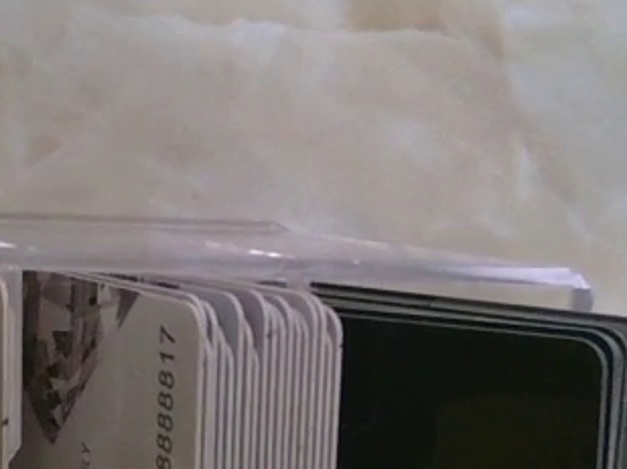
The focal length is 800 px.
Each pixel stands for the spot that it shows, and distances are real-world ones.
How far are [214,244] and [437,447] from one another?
0.065 m

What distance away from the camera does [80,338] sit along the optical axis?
9.0cm

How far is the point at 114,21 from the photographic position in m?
0.140

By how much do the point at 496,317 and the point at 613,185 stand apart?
8.8 cm

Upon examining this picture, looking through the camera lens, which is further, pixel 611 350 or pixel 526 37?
pixel 526 37

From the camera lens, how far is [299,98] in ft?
0.493

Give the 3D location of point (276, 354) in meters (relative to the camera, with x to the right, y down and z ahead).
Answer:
(-0.004, 0.012, 0.082)

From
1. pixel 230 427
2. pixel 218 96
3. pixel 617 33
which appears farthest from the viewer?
pixel 617 33

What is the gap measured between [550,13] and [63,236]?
10.3cm

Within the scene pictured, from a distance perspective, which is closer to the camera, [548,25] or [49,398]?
[49,398]

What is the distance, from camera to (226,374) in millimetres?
79

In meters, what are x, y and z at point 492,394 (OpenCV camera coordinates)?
(0.020, 0.018, 0.093)

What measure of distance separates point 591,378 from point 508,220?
0.080m

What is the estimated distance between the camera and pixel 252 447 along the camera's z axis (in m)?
0.080

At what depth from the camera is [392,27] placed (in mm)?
154

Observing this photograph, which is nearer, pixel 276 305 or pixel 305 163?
pixel 276 305

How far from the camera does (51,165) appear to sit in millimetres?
138

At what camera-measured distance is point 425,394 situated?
3.78 inches

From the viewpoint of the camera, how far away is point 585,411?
86 millimetres

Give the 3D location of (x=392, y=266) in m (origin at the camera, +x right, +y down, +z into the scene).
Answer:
(0.015, 0.006, 0.157)

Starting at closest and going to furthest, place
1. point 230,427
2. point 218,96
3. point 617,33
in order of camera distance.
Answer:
point 230,427 < point 218,96 < point 617,33
